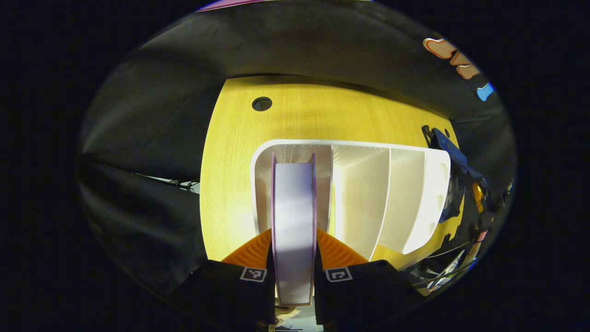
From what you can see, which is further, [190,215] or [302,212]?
[190,215]

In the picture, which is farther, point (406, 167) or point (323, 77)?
point (323, 77)

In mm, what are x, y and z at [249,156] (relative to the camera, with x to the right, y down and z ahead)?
(-109, -33, 330)

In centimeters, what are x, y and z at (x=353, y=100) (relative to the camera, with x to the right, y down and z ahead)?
(17.8, -24.0, 38.8)

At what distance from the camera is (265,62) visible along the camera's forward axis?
0.897 feet

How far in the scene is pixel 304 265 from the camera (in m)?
0.096

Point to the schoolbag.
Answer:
(453, 159)

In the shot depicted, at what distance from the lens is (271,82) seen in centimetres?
37.3

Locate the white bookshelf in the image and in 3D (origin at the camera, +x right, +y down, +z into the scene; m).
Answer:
(405, 194), at (0.212, 0.056, 0.223)

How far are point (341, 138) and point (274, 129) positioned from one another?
17.4cm

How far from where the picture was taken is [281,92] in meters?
0.372

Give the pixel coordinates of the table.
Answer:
[323,115]

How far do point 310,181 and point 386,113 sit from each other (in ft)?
1.477

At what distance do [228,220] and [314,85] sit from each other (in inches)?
18.97

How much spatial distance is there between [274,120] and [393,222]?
1.292 feet

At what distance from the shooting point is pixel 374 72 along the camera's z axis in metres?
0.268

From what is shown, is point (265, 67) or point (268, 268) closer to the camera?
point (268, 268)

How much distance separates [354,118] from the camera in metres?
0.377

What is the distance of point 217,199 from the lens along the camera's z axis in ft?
1.000

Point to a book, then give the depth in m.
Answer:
(293,221), 0.112 m

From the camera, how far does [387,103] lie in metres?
0.399
